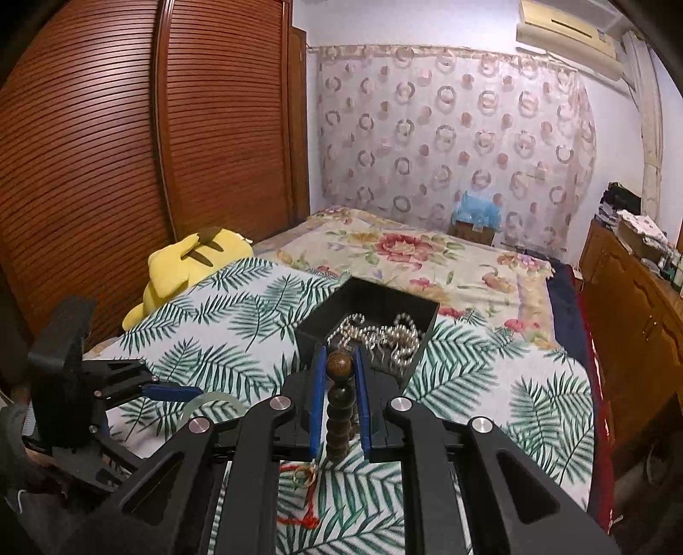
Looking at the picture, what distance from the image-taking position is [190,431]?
0.060 meters

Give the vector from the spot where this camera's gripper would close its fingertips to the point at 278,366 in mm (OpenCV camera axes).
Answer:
(-77, 59, 178)

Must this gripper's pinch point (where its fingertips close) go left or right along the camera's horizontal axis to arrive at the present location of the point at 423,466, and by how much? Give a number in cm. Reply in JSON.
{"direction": "right", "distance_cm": 1.9}

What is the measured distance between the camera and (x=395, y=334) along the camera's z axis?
12.51 inches

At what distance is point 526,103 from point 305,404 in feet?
7.234

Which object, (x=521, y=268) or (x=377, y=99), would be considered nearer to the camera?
(x=521, y=268)

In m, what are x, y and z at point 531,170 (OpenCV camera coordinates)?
(1.405, -0.863, 1.413)

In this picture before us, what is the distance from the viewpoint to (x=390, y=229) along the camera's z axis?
4.533 ft

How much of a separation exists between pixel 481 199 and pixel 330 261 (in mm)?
1428

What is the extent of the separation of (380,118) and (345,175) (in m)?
0.613

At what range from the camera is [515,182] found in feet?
5.023

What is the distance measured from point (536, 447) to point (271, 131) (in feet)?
4.720

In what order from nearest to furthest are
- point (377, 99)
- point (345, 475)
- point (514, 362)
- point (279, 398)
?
point (279, 398) < point (345, 475) < point (514, 362) < point (377, 99)

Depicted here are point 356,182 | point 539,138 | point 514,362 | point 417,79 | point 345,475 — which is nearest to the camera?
point 345,475

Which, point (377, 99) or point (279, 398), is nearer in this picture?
point (279, 398)

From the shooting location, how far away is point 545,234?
1537mm

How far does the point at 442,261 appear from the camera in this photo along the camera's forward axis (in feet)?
3.670

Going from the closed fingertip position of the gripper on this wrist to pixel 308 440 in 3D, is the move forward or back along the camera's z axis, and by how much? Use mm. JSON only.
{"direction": "back", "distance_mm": 63}

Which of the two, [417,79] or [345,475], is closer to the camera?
[345,475]

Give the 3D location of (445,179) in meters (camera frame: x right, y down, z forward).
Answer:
(0.824, -0.851, 1.811)

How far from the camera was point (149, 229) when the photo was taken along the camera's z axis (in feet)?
2.505

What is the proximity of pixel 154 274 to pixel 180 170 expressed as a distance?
448mm

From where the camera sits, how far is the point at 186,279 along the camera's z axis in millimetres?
640

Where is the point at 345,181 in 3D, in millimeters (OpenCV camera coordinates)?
(43, -952, 2221)

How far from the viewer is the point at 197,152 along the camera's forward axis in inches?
31.63

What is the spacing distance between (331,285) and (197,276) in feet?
1.493

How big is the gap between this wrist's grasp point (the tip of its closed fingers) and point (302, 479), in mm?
155
